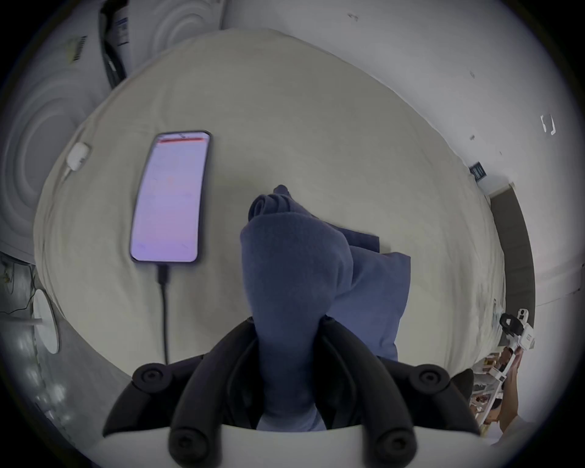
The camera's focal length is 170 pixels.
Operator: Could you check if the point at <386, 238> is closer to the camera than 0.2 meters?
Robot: no
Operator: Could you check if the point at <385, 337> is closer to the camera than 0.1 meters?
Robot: no
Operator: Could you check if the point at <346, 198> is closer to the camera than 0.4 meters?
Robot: yes
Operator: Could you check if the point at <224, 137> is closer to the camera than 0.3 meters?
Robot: yes
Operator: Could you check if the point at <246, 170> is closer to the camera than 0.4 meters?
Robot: yes
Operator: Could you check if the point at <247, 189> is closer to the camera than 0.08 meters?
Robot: no
